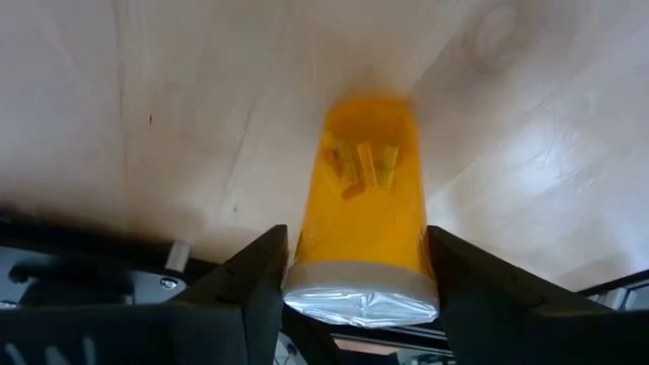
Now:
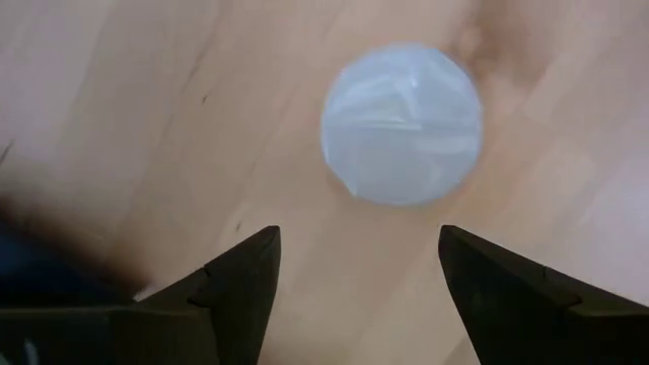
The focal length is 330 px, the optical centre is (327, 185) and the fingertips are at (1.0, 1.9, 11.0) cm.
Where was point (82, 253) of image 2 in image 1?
[107, 232]
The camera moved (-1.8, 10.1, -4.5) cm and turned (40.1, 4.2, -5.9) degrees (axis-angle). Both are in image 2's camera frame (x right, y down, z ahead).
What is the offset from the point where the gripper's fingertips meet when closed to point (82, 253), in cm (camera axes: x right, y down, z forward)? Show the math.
Match in image 1: (107, 232)
Lens distortion: small
With the camera's turn undone = (107, 232) rotated by (-40.1, -4.2, 5.9) degrees = (-66, 525)
Parallax in y = 525 - 253 = 272 px
Pixels from centre = 525 - 185 = 340 px
Depth = (focal length * move down - pixels from centre * move ahead) / parallax = (330 * 10.1 - 340 * (-4.5)) / 272 = (3333 - (-1530)) / 272 = 4863 / 272 = 17.9 cm
Right of the camera: about -13.5 cm
Down from the camera: about 3.8 cm
Offset = (right, down, depth) - fingertips = (-13.5, 3.8, 17.9) - (1.0, 1.9, 11.0) = (-14.5, 1.9, 6.9) cm
Would the fingertips close on that exact spot? no
